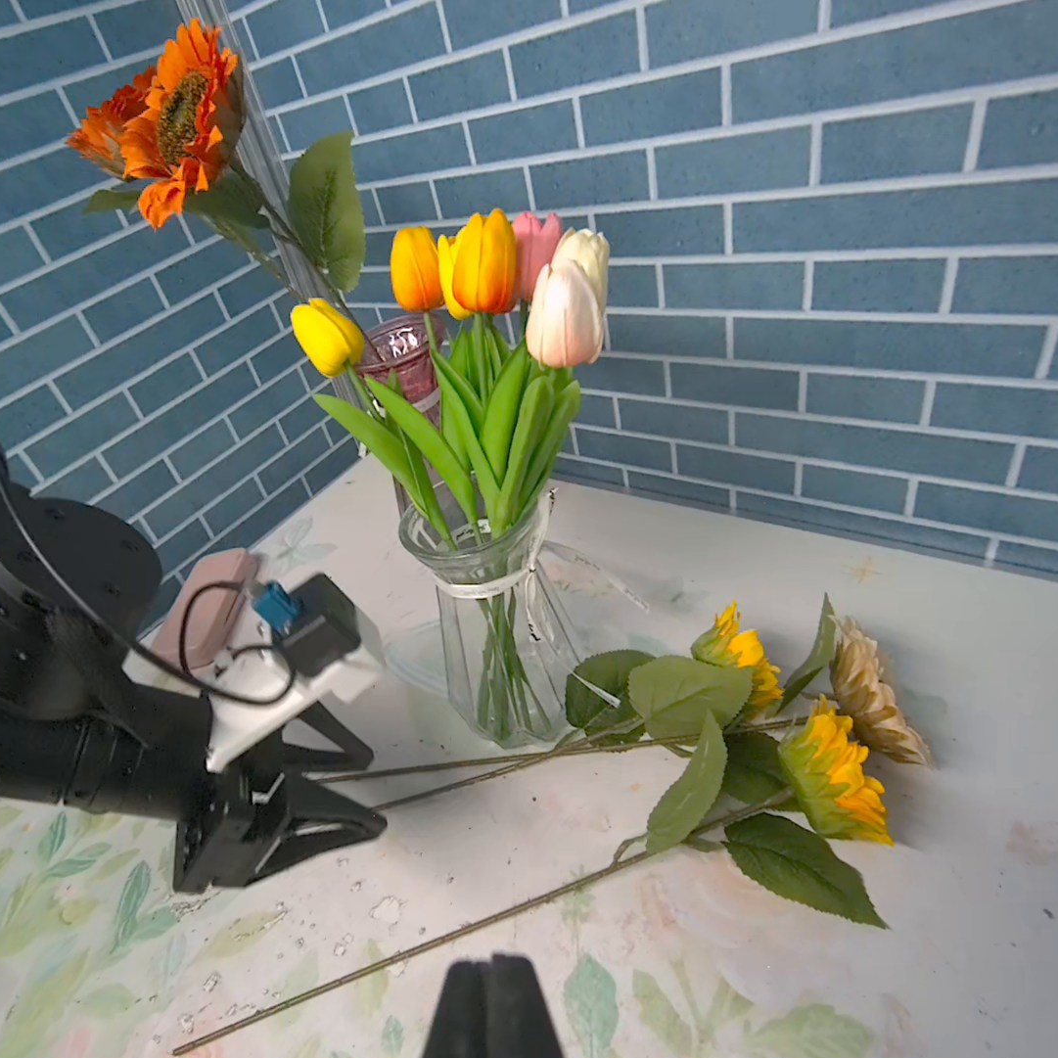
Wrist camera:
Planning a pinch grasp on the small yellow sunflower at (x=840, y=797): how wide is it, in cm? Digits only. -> 3.7
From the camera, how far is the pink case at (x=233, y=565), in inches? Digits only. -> 30.2
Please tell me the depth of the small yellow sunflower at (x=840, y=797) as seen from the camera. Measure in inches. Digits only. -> 14.6
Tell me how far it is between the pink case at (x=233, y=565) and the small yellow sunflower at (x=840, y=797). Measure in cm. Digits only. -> 64.2
